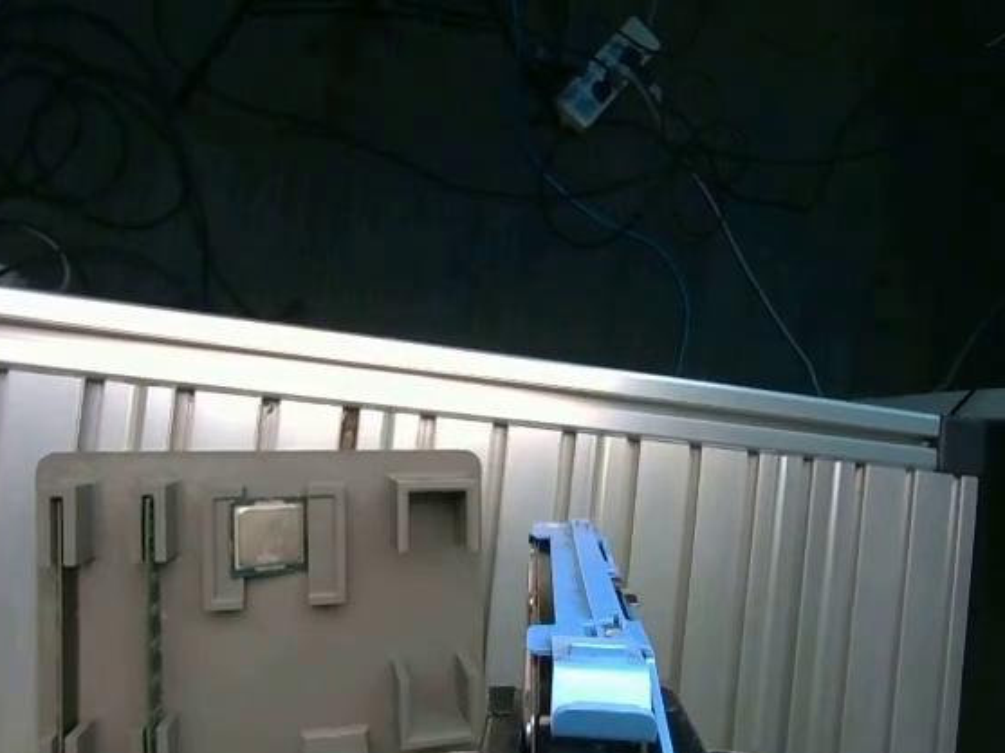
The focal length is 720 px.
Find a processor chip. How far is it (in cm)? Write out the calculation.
Position in the image: (266, 537)
Endpoints: (267, 501), (267, 571)
Size in pixels = 571 - 501 = 70 px
Real size ≈ 3.4 cm
Depth = focal length × real size / size in pixels = 720 × 3.4 / 70 = 35.0 cm
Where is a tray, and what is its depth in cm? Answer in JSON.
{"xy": [251, 705], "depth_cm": 34.9}
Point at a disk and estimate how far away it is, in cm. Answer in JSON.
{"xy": [587, 613], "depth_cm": 15.1}
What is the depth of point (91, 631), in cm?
32.9
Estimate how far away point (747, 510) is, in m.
0.439
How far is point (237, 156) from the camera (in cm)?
111.8
